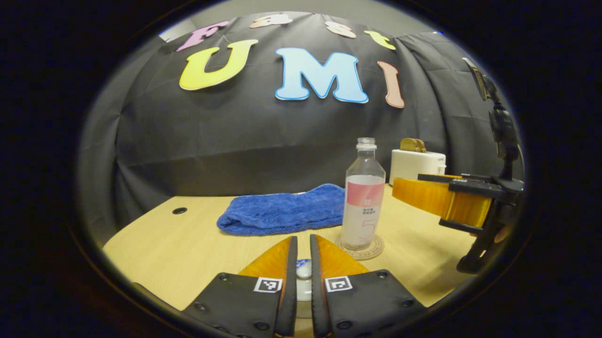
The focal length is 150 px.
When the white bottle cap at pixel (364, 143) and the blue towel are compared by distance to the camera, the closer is the white bottle cap.
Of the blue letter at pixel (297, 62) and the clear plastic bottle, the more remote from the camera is the blue letter.
